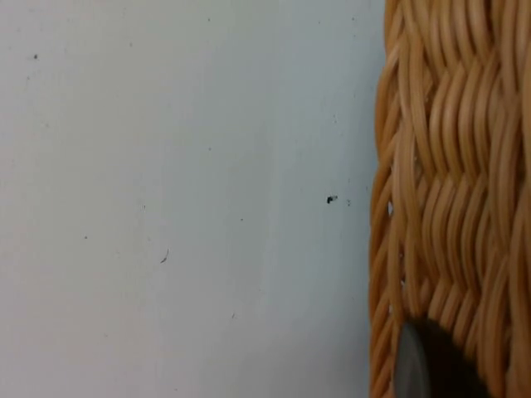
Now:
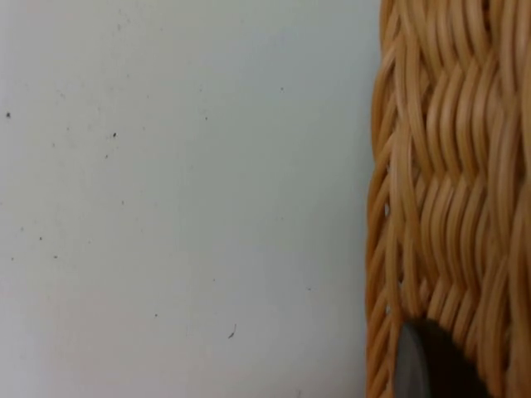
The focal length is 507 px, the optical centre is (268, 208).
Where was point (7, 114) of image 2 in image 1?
out of view
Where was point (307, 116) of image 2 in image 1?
[235, 50]
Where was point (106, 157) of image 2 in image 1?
[28, 79]
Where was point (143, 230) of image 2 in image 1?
[69, 154]
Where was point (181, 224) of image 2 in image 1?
[109, 150]
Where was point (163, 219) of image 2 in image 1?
[90, 144]
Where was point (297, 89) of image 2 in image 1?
[225, 21]
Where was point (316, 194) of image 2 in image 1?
[246, 127]
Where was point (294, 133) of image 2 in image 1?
[222, 66]
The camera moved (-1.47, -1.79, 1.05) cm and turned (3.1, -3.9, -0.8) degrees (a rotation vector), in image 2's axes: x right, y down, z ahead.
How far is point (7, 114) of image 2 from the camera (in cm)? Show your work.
Same point in image 1: out of view, so can't triangulate
Depth by eye ~ 15.6 cm
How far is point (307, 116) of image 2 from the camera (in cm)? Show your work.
Same point in image 1: (235, 50)
Lens distortion: small
With the camera's turn undone = (235, 50) rotated by (-3.1, 3.9, 0.8) degrees = (272, 80)
Disparity in y = 80 - 116 = -36 px
Pixels from centre = 80 - 208 = -128 px
Depth = (focal length * move down - pixels from centre * move ahead) / disparity = (507 * (-1.79) - (-128) * 1.05) / (-36) = (-907.53 - (-134.4)) / (-36) = -773.13 / (-36) = 21.5 cm
